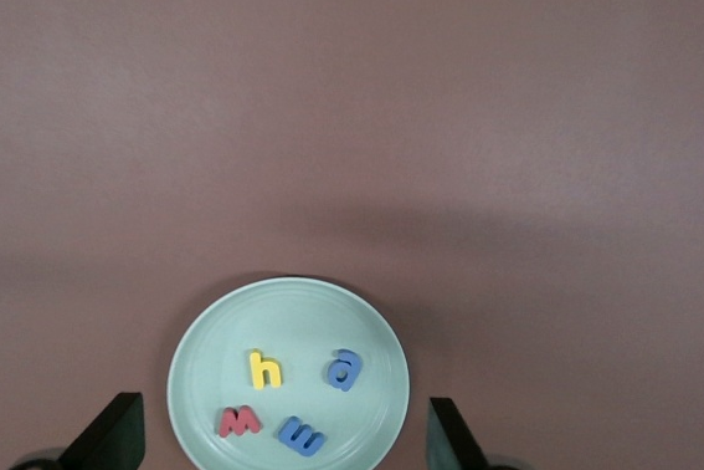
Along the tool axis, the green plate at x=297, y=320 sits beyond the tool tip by 245 mm.
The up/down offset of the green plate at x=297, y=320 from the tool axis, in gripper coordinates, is 28 mm down.
